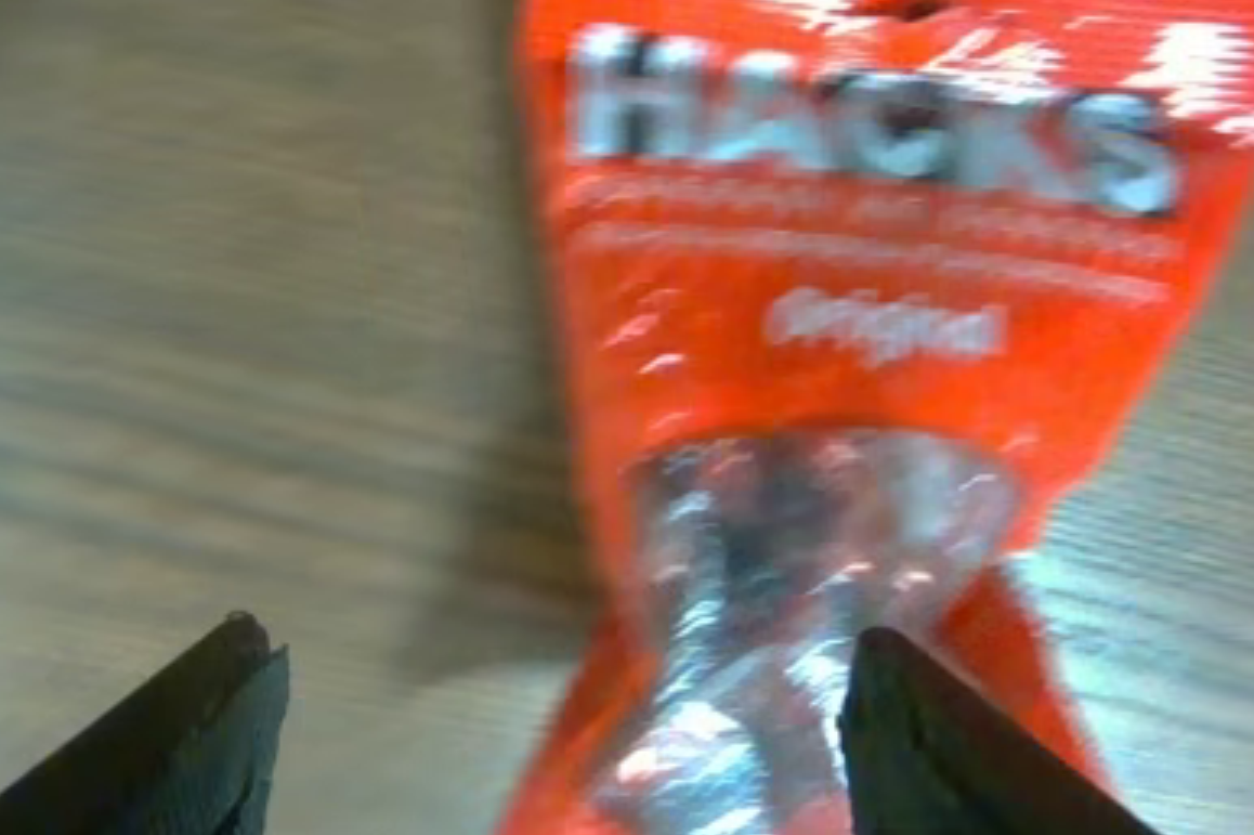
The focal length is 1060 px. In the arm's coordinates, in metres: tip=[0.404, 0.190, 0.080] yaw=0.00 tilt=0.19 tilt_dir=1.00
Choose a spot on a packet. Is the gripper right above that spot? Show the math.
Packet: at (908, 118)
Spot straight below the gripper: (503, 366)
Error right in the picture ~ 0.056 m
Error up in the picture ~ 0.044 m
Picture right, in the arm's axes = (cos(yaw), sin(yaw)) = (cos(0.00), sin(0.00)) = (1.000, 0.000)
Picture up, in the arm's axes = (-sin(yaw), cos(yaw)) = (0.000, 1.000)
Move = error right * picture right + error up * picture up = 0.056 * (1.000, 0.000) + 0.044 * (0.000, 1.000) = (0.056, 0.044) m
Goal = tip + move = (0.404, 0.190) + (0.056, 0.044) = (0.460, 0.234) m
Length of the move = sqrt(0.056**2 + 0.044**2) = 0.071 m
Lined up (within 0.02 m)? 0.071 >= 0.02, so no
